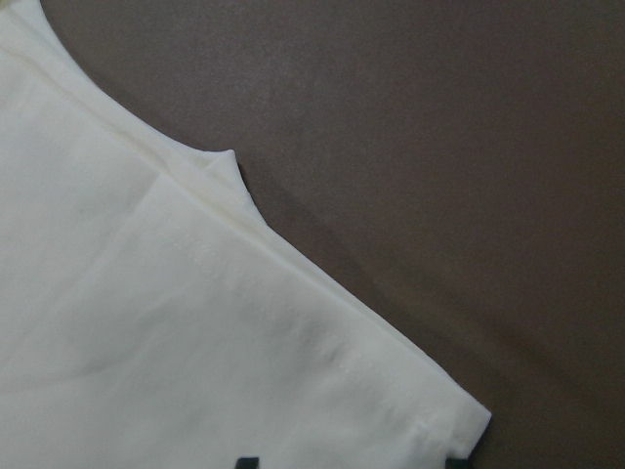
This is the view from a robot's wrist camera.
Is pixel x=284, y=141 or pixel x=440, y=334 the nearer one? pixel x=440, y=334
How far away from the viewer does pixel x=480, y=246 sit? 168 mm
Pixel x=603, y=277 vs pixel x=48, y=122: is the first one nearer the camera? yep
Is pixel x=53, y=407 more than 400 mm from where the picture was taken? nope
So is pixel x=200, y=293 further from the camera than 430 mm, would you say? nope
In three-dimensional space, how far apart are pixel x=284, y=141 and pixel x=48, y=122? 116 mm
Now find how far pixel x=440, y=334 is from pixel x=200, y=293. 93 mm
